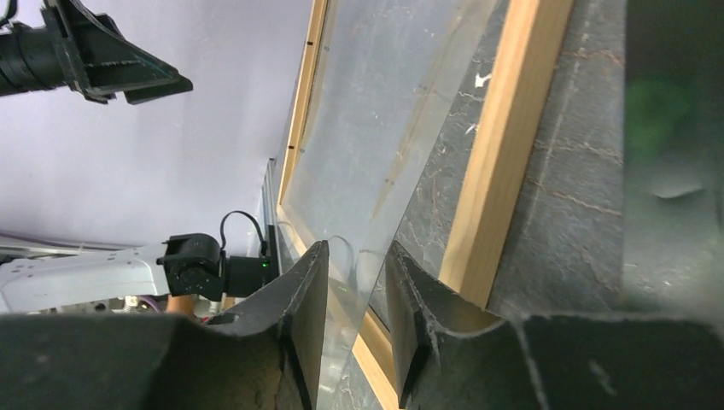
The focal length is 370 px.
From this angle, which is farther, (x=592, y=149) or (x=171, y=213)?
(x=171, y=213)

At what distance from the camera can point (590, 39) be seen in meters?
0.121

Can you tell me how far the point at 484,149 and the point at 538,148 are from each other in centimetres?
1.9

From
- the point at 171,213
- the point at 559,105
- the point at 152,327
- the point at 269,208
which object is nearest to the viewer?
the point at 152,327

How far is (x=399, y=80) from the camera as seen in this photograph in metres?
0.254

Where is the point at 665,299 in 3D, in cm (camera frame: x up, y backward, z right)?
(-2.3, -9.1, 7.6)

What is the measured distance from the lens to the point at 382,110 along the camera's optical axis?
274mm

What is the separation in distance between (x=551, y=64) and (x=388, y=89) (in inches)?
5.85

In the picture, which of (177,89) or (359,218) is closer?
(359,218)

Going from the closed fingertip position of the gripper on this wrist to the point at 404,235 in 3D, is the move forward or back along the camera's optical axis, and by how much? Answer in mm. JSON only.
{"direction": "forward", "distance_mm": 70}

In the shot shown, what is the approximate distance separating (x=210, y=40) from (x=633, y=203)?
70.1 centimetres

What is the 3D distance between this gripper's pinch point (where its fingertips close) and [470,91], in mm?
96

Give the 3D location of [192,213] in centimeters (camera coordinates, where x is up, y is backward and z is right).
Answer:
(-1.7, -83.3, -37.9)

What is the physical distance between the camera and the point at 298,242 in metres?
0.411

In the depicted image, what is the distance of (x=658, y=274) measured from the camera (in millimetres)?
93

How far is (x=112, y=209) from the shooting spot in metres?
0.782

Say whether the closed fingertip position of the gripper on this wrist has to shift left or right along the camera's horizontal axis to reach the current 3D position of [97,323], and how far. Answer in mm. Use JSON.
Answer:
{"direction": "left", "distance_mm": 22}

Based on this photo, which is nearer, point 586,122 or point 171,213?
point 586,122

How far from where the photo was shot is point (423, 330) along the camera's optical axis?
0.210 feet

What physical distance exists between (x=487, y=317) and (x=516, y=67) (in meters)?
0.096

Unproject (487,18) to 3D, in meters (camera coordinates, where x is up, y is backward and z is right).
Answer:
(0.088, -0.171, 0.060)

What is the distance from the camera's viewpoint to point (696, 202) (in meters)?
0.088

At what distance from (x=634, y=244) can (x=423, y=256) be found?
0.354 ft

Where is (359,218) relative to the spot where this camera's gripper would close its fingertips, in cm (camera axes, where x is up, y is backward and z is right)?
(0.8, -13.6, 0.1)

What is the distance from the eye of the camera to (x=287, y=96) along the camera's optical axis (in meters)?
0.731

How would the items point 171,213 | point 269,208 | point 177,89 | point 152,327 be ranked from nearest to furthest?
point 152,327, point 177,89, point 269,208, point 171,213
